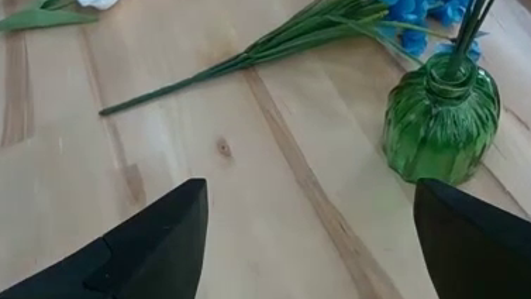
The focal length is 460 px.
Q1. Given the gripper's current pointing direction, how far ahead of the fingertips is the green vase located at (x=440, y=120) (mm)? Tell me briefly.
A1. I'd say 137 millimeters.

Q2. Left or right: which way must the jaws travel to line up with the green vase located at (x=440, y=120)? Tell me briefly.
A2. I'm going with right.

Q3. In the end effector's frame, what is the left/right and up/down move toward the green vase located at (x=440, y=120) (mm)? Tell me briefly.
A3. Go 77 millimeters to the right and 30 millimeters down.

